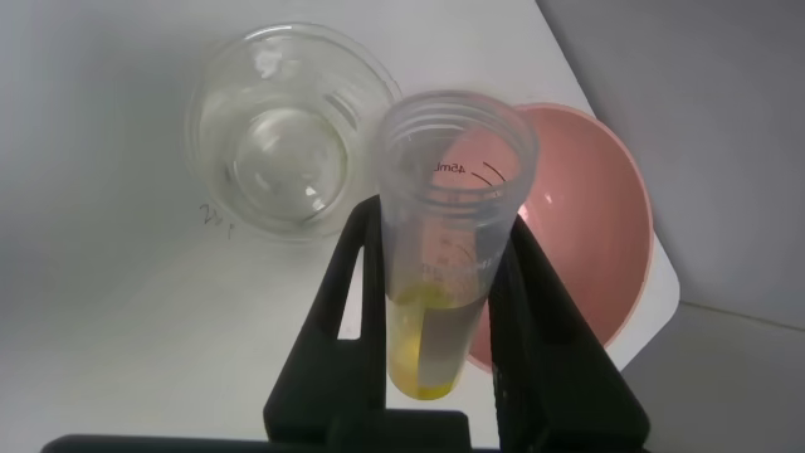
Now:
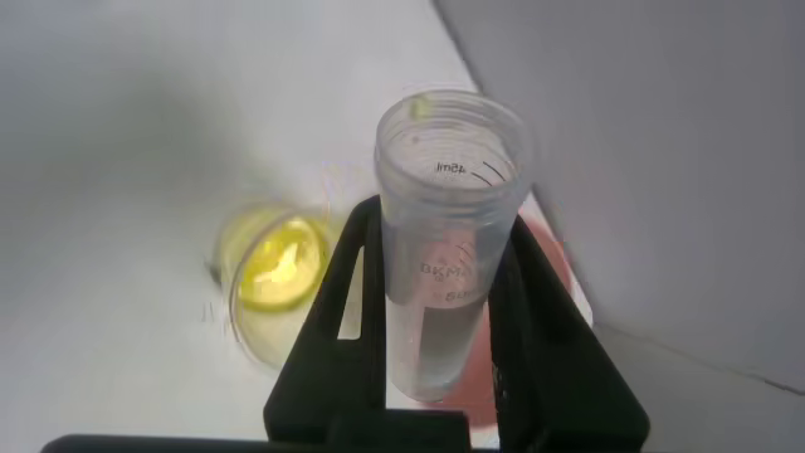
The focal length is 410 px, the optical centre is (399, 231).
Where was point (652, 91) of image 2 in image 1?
out of view
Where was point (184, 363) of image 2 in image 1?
[182, 267]
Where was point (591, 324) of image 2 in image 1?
[676, 302]
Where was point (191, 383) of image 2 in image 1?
[189, 291]
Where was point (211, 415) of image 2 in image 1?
[209, 333]
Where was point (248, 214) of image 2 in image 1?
[259, 110]
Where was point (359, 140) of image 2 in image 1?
[386, 41]
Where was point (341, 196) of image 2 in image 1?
[364, 102]
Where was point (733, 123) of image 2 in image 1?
out of view
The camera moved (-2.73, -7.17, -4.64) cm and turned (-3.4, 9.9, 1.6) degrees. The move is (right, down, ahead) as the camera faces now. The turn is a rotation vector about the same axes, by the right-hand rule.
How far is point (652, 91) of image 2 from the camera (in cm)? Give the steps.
In image 1: out of view, so can't triangulate
Depth by eye ≈ 23.8 cm
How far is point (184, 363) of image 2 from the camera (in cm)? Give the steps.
In image 1: (182, 267)
Lens distortion: small
Corrected for the turn = (182, 267) rotated by (3.4, -9.9, -1.6) degrees = (83, 253)
Disparity in y = 253 − 363 = -110 px
Pixels from centre = 253 − 231 = 22 px
Depth = (focal length × move down − pixels from centre × move ahead) / disparity = (410 × (-7.17) − 22 × (-4.64)) / (-110) = (-2939.7 − (-102.08)) / (-110) = -2837.62 / (-110) = 25.8 cm
